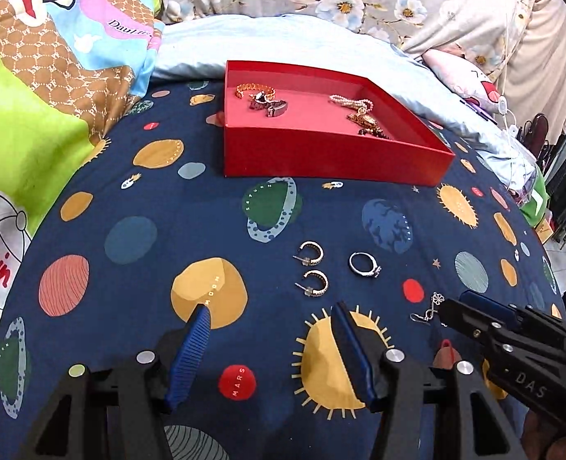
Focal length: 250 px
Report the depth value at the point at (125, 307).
It's about 12.3 centimetres away.
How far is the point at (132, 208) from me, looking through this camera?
Roughly 17.0 centimetres from the viewpoint.
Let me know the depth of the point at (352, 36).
It's roughly 83.5 centimetres from the lens.
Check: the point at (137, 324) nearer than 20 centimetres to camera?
yes
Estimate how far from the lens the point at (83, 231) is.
Approximately 14.8 centimetres.
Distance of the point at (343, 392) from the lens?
The camera is 11.5 centimetres from the point at (343, 392).
